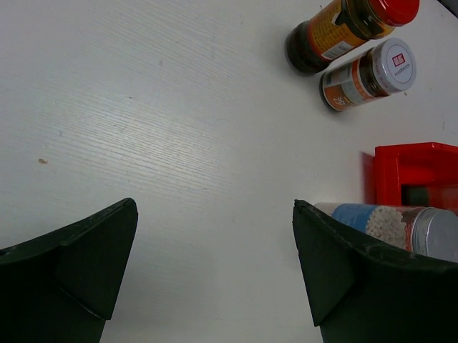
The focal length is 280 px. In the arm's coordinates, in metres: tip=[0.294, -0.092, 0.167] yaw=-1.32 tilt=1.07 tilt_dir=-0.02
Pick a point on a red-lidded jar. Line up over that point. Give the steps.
Red-lidded jar: at (343, 28)
Going straight down, the gripper lands at: (152, 206)
Error right in the image: about 0.169 m
Error up in the image: about 0.186 m
Image right, in the arm's axes = (cos(yaw), sin(yaw)) = (cos(-1.32), sin(-1.32)) = (0.248, -0.969)
Image up, in the arm's axes = (-sin(yaw), cos(yaw)) = (0.969, 0.248)
Move = error right * image right + error up * image up = 0.169 * (0.248, -0.969) + 0.186 * (0.969, 0.248) = (0.222, -0.118) m
New position = tip + move = (0.294, -0.092) + (0.222, -0.118) = (0.516, -0.210) m
Length of the move = sqrt(0.222^2 + (-0.118)^2) = 0.251 m
Already lined up (within 0.02 m)? 0.251 >= 0.02, so no
